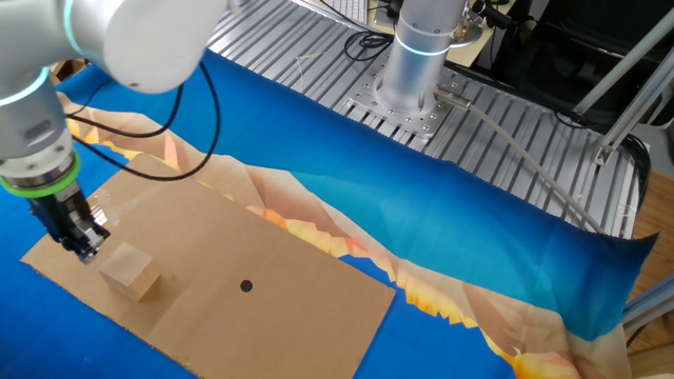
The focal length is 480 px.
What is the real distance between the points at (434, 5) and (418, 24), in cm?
5.3
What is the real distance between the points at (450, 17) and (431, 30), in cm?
4.3
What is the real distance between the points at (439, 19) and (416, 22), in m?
0.047
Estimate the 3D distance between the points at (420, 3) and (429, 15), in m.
0.028
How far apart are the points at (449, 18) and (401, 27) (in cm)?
10.6
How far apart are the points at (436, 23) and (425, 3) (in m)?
0.046
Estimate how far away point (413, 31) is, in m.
0.988
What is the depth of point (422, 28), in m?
0.974
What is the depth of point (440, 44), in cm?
100.3
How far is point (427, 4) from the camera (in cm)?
93.5
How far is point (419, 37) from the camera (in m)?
0.990
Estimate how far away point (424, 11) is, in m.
0.945
